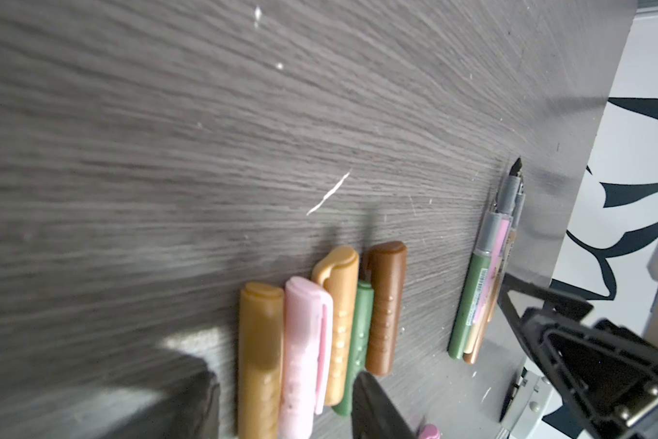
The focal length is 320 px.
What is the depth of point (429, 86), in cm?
14.3
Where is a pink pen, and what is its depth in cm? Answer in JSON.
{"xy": [308, 300], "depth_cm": 10.3}
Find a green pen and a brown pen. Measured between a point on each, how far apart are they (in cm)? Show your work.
Green pen: at (363, 294), depth: about 12.3 cm
Brown pen: at (259, 298), depth: about 9.1 cm
Offset across the image: about 3.8 cm
Depth offset = 12.3 - 9.1 = 3.2 cm
Total distance = sqrt(offset across the image^2 + depth offset^2) = sqrt(3.8^2 + 3.2^2) = 5.0 cm
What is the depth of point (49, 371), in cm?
6.7
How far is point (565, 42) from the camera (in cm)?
28.0
